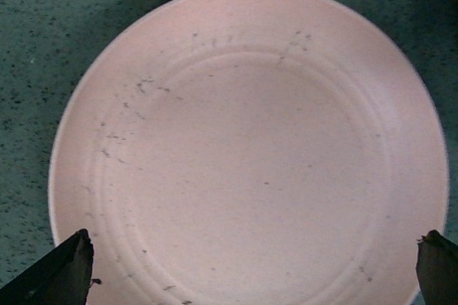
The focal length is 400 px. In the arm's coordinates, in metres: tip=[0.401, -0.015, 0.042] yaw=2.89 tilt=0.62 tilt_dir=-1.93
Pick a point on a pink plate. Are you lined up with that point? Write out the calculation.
Pink plate: pixel (249, 158)
Going straight down, the gripper lands at: (213, 217)
Offset right in the image ≈ 0.021 m
Offset up in the image ≈ 0.035 m
Image right, in the arm's axes = (cos(yaw), sin(yaw)) = (cos(2.89), sin(2.89)) = (-0.969, 0.249)
Image up, in the arm's axes = (-sin(yaw), cos(yaw)) = (-0.249, -0.969)
Move = offset right × image right + offset up × image up = 0.021 × (-0.969, 0.249) + 0.035 × (-0.249, -0.969) = (-0.029, -0.029) m
New position = tip + move = (0.401, -0.015) + (-0.029, -0.029) = (0.372, -0.044) m
Length of the move = √((-0.029)² + (-0.029)²) = 0.041 m
Lined up (within 0.02 m)? 0.041 ≥ 0.02, so no
